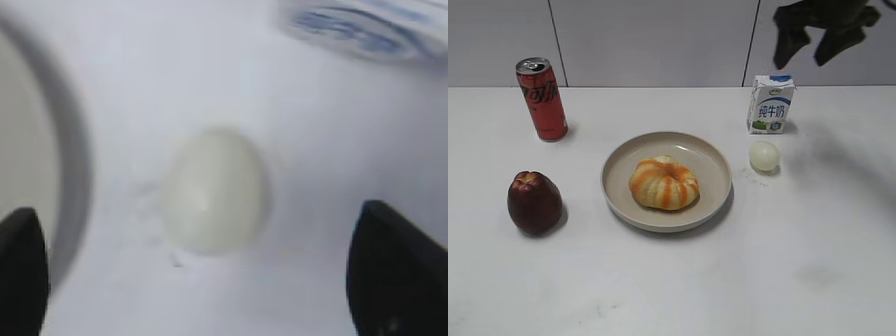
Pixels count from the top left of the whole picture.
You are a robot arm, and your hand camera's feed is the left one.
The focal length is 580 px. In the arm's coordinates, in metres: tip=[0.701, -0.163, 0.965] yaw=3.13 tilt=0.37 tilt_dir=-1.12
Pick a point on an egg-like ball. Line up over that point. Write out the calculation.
Egg-like ball: at (216, 190)
Spot straight below the gripper: (252, 146)
Gap right in the image: about -0.018 m
Gap up in the image: about -0.023 m
Image right, in the arm's axes = (cos(yaw), sin(yaw)) = (cos(3.13), sin(3.13)) = (-1.000, 0.012)
Image up, in the arm's axes = (-sin(yaw), cos(yaw)) = (-0.012, -1.000)
Move = gap right * image right + gap up * image up = -0.018 * (-1.000, 0.012) + (-0.023) * (-0.012, -1.000) = (0.018, 0.023) m
Target = tip + move = (0.701, -0.163) + (0.018, 0.023) = (0.719, -0.140) m
Distance to move = sqrt(0.018^2 + 0.023^2) = 0.029 m
Already lined up (within 0.02 m)? 0.029 >= 0.02, so no
